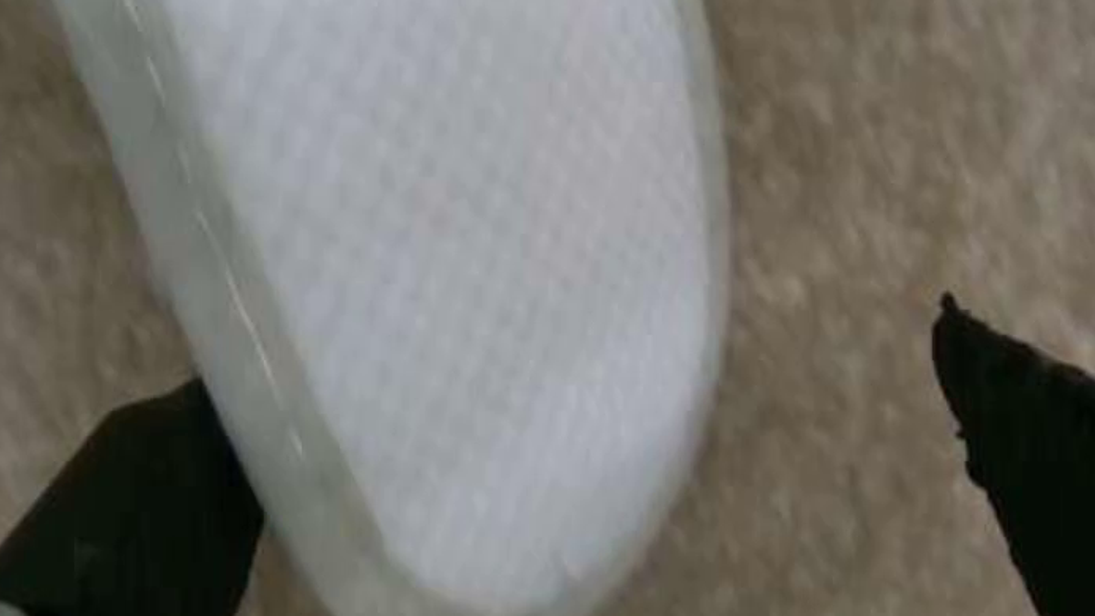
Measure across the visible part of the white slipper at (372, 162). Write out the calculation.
True size: about 8.7 cm
Edges: (151, 255), (704, 24)
Size in the image = sqrt((704 - 151)^2 + (255 - 24)^2) = 599 px
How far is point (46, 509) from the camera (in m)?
0.079
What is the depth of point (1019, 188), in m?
0.162
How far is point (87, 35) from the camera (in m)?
0.083
